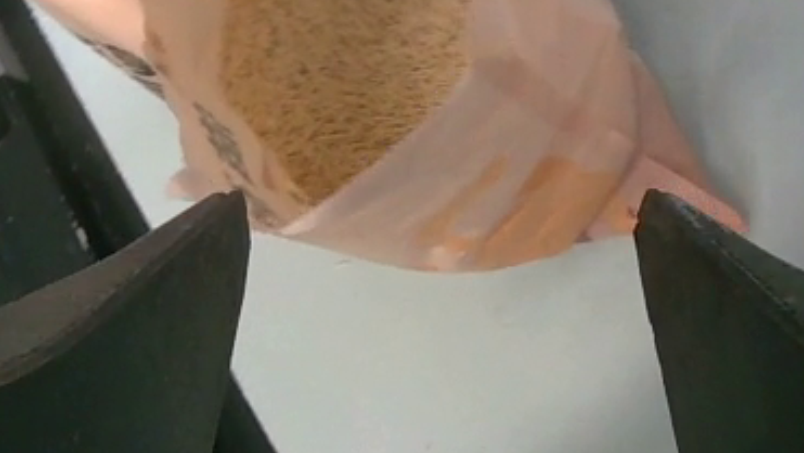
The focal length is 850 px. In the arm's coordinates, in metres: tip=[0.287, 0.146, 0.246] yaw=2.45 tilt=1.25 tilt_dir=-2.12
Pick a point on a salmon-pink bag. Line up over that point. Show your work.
Salmon-pink bag: at (417, 83)
Spot straight below the gripper: (673, 322)
Offset right in the image: about -0.080 m
Offset up in the image: about 0.091 m
Image right, in the arm's axes = (cos(yaw), sin(yaw)) = (cos(2.45), sin(2.45)) = (-0.770, 0.638)
Image up, in the arm's axes = (-sin(yaw), cos(yaw)) = (-0.638, -0.770)
Move = offset right * image right + offset up * image up = -0.080 * (-0.770, 0.638) + 0.091 * (-0.638, -0.770) = (0.004, -0.121) m
Goal = tip + move = (0.287, 0.146) + (0.004, -0.121) = (0.291, 0.025) m
Length of the move = sqrt(0.004^2 + (-0.121)^2) = 0.121 m
Lined up before moving (within 0.02 m)? 0.121 >= 0.02, so no
